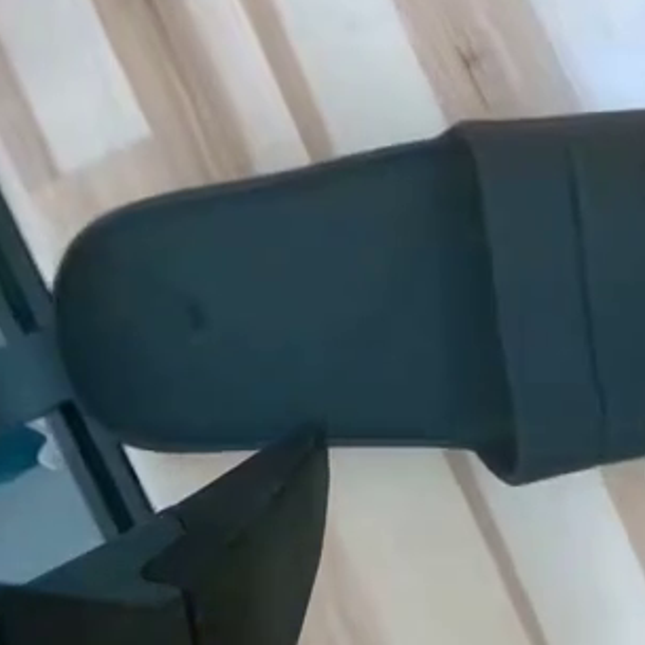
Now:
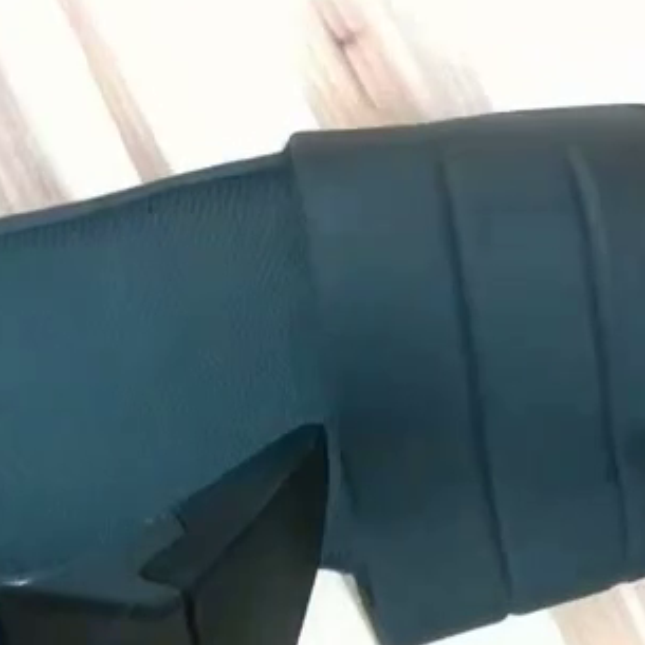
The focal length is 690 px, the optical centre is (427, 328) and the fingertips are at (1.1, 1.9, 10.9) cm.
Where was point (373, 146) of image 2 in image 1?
[521, 136]
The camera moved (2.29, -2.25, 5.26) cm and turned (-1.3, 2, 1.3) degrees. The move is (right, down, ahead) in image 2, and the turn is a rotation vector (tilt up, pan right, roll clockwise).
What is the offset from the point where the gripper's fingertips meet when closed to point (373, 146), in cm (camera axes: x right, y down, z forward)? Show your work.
In image 1: (521, 136)
Lens distortion: small
With the camera's turn undone = (521, 136) rotated by (1.3, -2, -1.3) degrees = (493, 118)
Parallax in x = 493 - 373 = 120 px
Pixels from centre = 493 - 427 = 66 px
Depth = (focal length * move right - pixels from centre * move ahead) / parallax = (690 * 2.29 - 66 * 5.26) / 120 = (1580.1 - 347.16) / 120 = 1232.94 / 120 = 10.3 cm
Right of the camera = (x - centre x) * depth / focal length = (373 - 427) * 10.3 / 690 = -0.8 cm
Down from the camera = (y - centre y) * depth / focal length = (146 - 328) * 10.3 / 690 = -2.7 cm
Offset = (right, down, depth) - fingertips = (-0.8, -2.7, 10.3) - (1.1, 1.9, 10.9) = (-1.9, -4.6, -0.6) cm
Is that point where the fingertips would close? no
